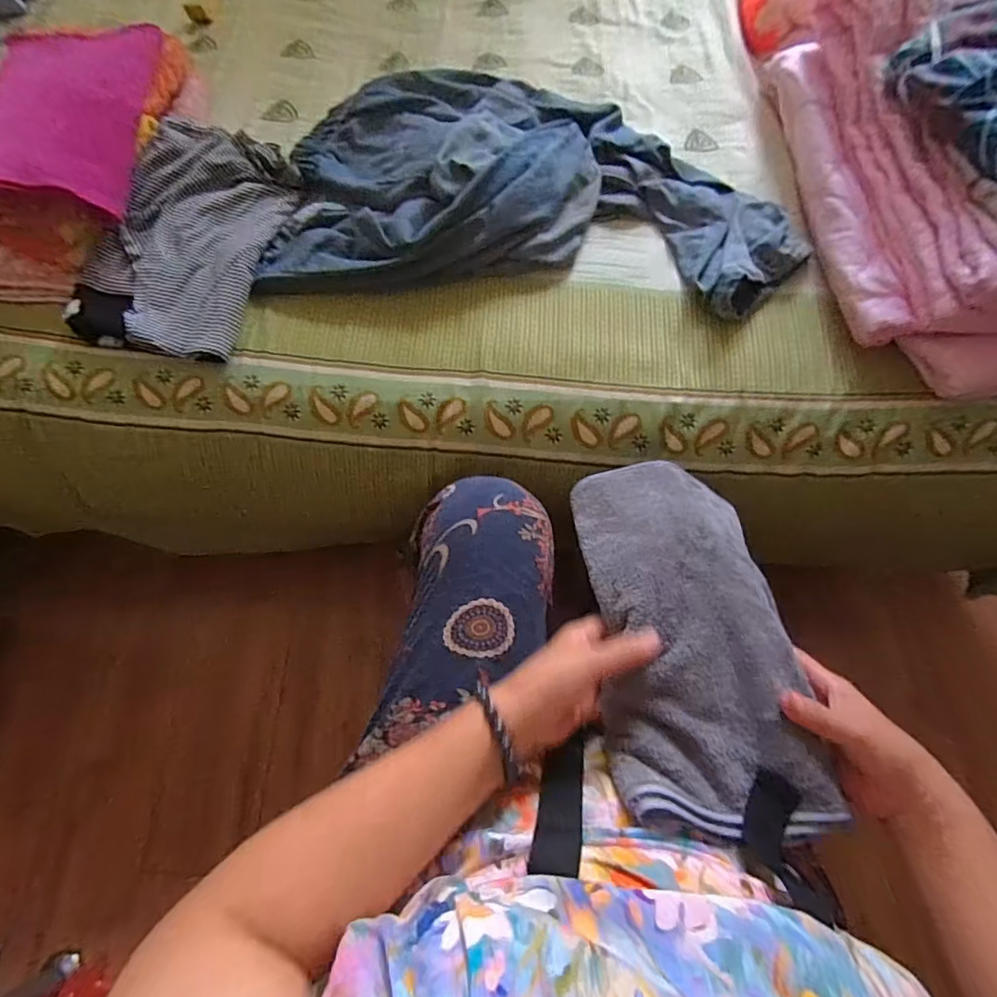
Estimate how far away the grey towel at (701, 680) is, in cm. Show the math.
Endpoints: (618, 468), (739, 840)
True size ≈ 33.4 cm
Size in pixels = √((739 − 618)² + (840 − 468)²) = 391 px
Focal length ≈ 510 px
Distance = focal length × true size / size in pixels = 510 × 33.4 / 391 = 43.6 cm
